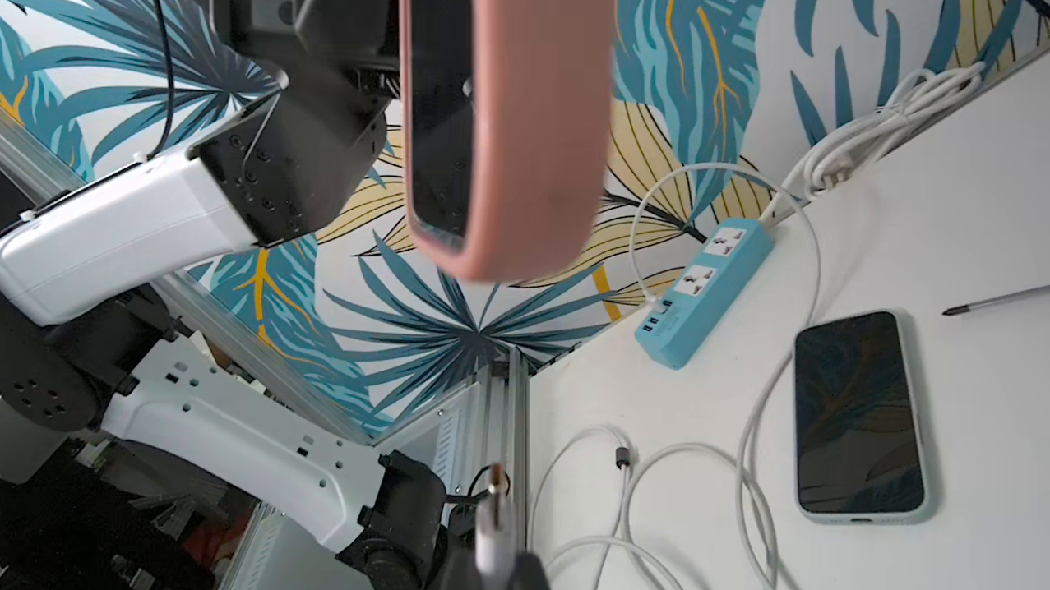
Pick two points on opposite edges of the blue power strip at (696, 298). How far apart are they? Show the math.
Physical size ≈ 16.4 cm
Endpoints: (652, 357), (755, 220)
Size in pixels = √((755 − 652)² + (357 − 220)²) = 171 px
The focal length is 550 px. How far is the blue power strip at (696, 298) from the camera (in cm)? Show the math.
Distance = focal length × physical size ÷ size in pixels = 550 × 16.4 ÷ 171 = 52.7 cm
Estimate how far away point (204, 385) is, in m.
0.384
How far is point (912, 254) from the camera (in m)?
0.437
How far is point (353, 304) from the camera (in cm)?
74.7
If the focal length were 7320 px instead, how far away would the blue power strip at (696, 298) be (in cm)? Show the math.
Distance = focal length × physical size ÷ size in pixels = 7320 × 16.4 ÷ 171 = 702.0 cm
